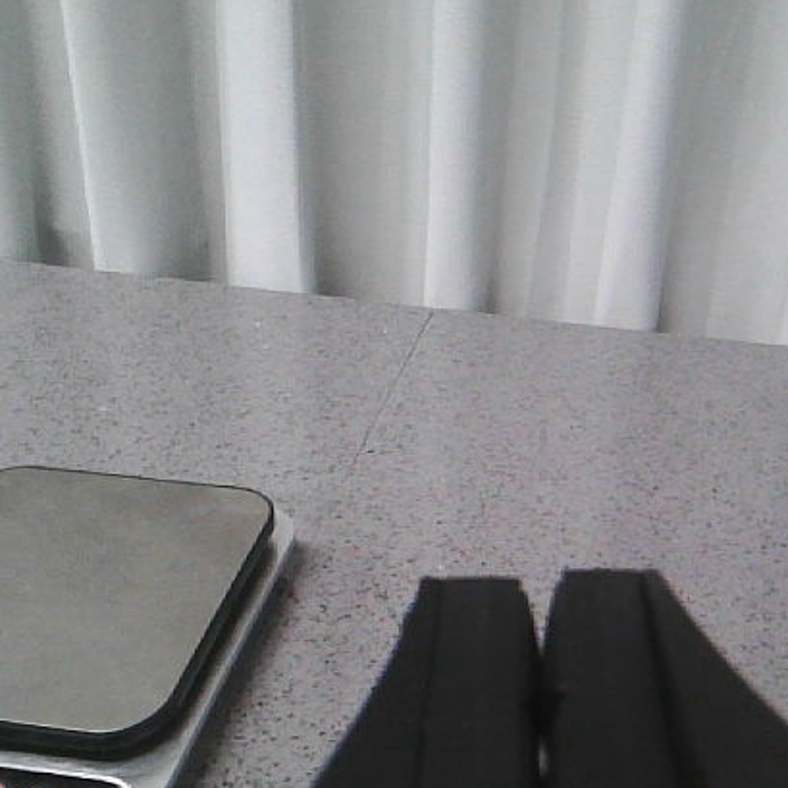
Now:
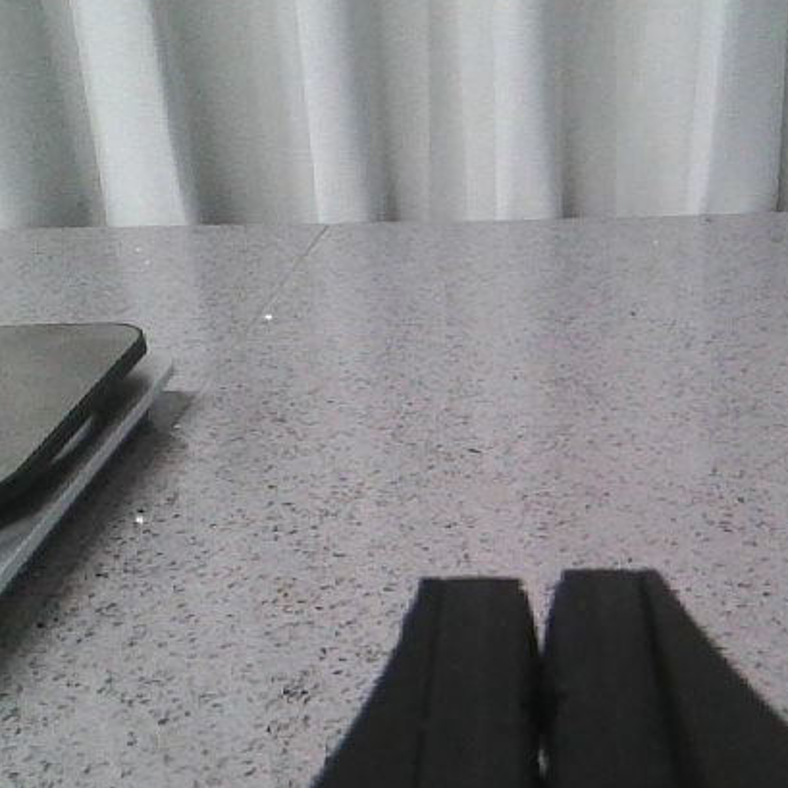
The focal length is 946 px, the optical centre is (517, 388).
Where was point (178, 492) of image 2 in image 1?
[292, 681]
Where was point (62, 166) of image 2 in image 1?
[192, 217]
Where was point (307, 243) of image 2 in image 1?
[413, 336]
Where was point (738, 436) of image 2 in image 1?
out of view
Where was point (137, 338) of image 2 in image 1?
[268, 515]
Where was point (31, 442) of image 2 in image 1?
[180, 659]
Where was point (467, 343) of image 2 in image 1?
[555, 511]
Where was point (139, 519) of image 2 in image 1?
[258, 714]
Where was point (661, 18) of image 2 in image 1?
[782, 157]
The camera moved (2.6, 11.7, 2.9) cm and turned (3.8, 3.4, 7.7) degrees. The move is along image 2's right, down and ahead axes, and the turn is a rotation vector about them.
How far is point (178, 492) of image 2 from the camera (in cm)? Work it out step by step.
Same point in image 1: (292, 681)
Lens distortion: small
Without the rotation = (292, 681) rotated by (-3.8, -3.4, -7.7) degrees = (273, 789)
Disparity in y = 789 - 492 = 297 px
Pixels from centre = 789 - 388 = 401 px
Depth = (focal length · move down - pixels from centre · move ahead) / disparity = (946 · 11.7 - 401 · 2.9) / 297 = (11068.2 - 1162.9) / 297 = 9905.3 / 297 = 33.4 cm
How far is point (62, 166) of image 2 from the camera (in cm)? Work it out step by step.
Same point in image 1: (192, 217)
Lens distortion: small
Without the rotation = (192, 217) rotated by (-3.8, -3.4, -7.7) degrees = (115, 327)
Disparity in y = 327 - 166 = 161 px
Pixels from centre = 327 - 388 = -61 px
Depth = (focal length · move down - pixels from centre · move ahead) / disparity = (946 · 11.7 - (-61) · 2.9) / 161 = (11068.2 - (-176.9)) / 161 = 11245.1 / 161 = 69.8 cm
